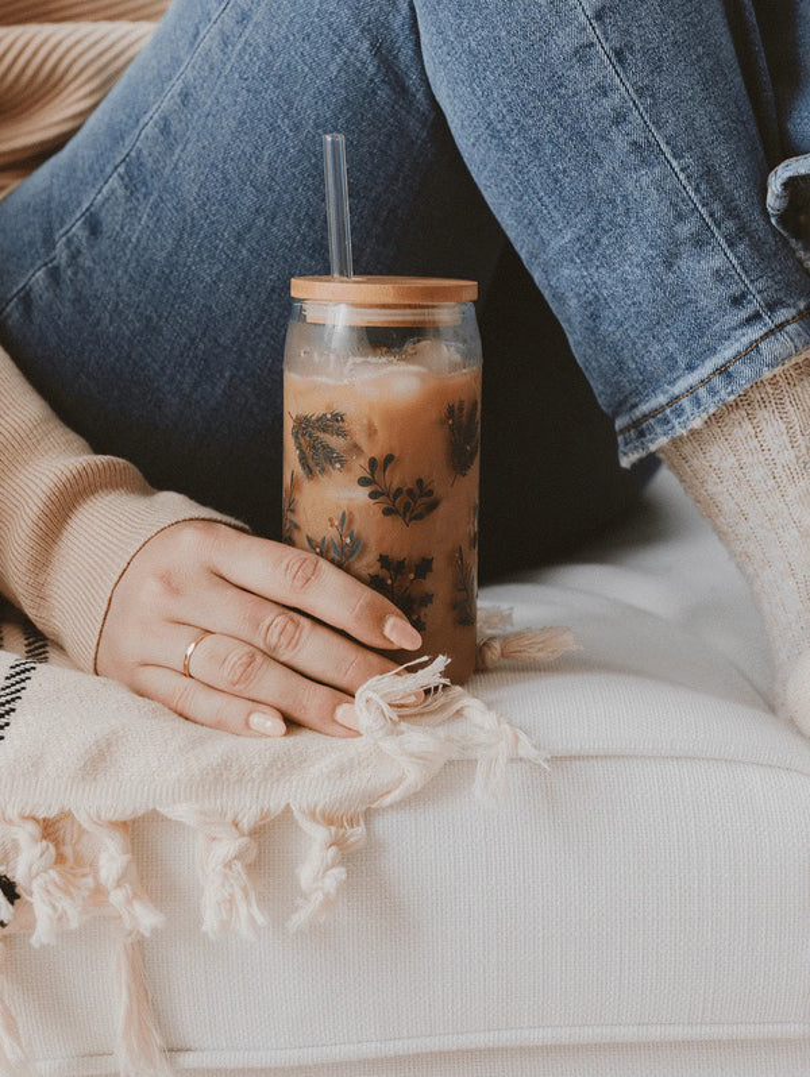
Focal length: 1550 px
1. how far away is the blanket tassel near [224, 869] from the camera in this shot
The picture puts the blanket tassel near [224, 869] at a depth of 50.1 centimetres.
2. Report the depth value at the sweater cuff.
In camera coordinates, the sweater cuff has a depth of 58.5 centimetres.
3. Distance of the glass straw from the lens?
The glass straw sits 54.5 centimetres from the camera.
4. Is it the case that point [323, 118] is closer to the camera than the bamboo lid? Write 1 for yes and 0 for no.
0
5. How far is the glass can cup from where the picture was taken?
The picture puts the glass can cup at a depth of 53.3 centimetres.
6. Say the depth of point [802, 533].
As far as I can tell, point [802, 533] is 59.1 centimetres from the camera.
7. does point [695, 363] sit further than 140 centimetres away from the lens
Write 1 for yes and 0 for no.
0
